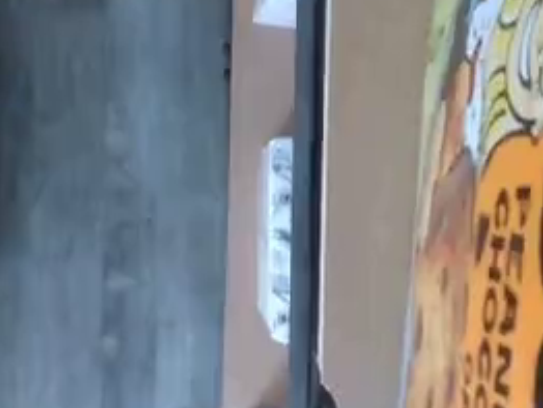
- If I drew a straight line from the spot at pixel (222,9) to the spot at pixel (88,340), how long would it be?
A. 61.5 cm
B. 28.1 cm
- B
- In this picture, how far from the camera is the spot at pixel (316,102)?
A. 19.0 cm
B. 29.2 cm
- B
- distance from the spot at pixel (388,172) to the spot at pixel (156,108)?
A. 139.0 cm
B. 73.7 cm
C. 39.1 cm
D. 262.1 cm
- B
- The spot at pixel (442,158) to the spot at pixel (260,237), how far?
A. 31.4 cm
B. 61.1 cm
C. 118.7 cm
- B
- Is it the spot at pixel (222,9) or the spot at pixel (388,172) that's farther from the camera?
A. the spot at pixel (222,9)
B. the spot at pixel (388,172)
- A
